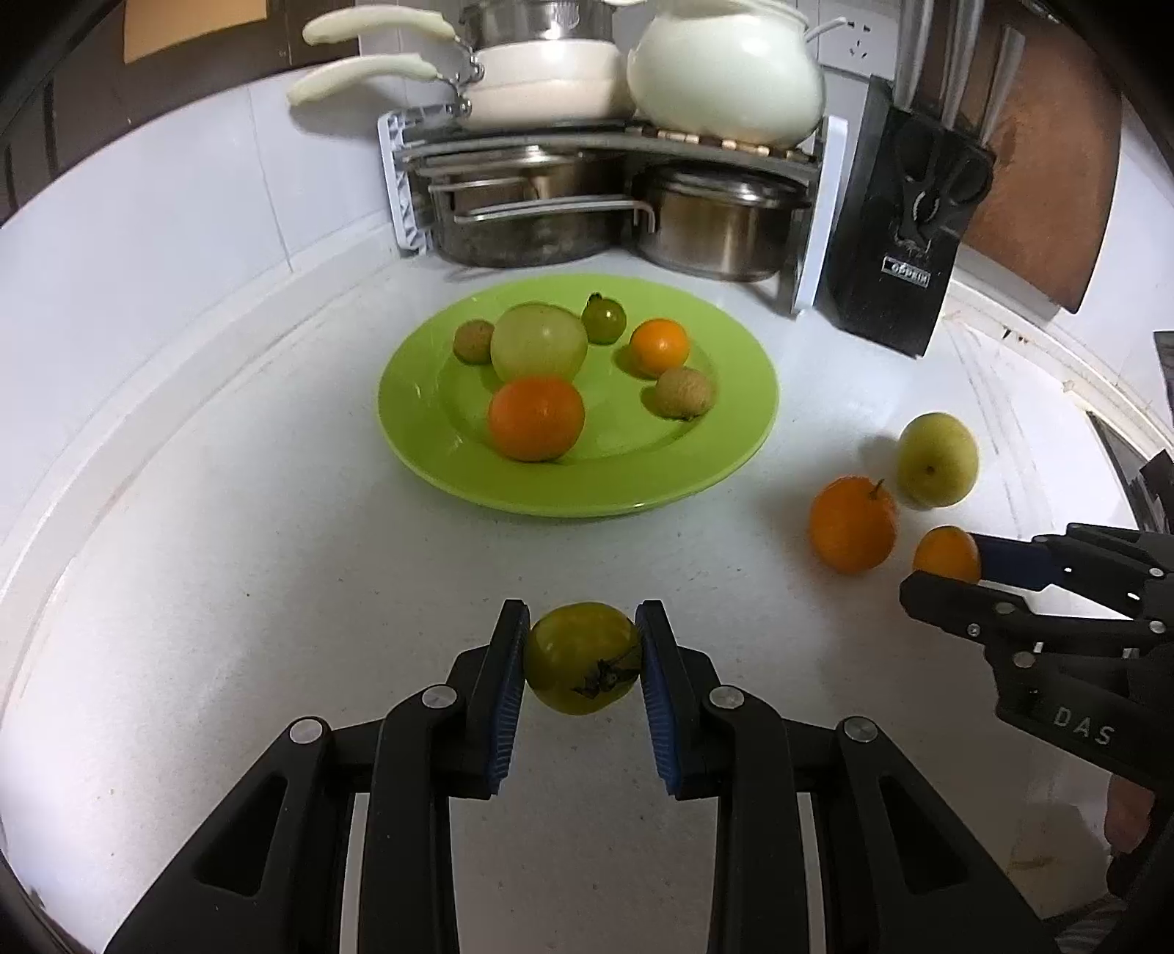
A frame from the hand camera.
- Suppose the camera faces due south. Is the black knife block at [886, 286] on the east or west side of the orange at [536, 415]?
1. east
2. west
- 2. west
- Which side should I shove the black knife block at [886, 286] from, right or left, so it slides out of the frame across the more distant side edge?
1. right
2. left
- 1. right
